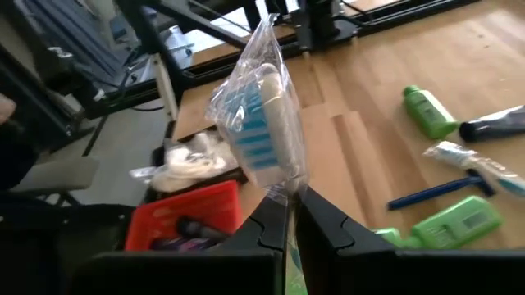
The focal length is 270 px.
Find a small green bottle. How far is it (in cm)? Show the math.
Location: (438, 124)
Edges: (416, 121), (438, 101)
Size in pixels = √((438 − 416)² + (121 − 101)²) = 30 px
True size ≈ 4.0 cm
Distance from the camera = focal length × true size ÷ size in pixels = 270 × 4.0 ÷ 30 = 36.0 cm
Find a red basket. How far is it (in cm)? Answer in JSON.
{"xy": [208, 204], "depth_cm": 36.9}
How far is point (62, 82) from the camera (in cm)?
59.9
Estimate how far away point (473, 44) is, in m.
0.457
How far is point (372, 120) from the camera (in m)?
0.417
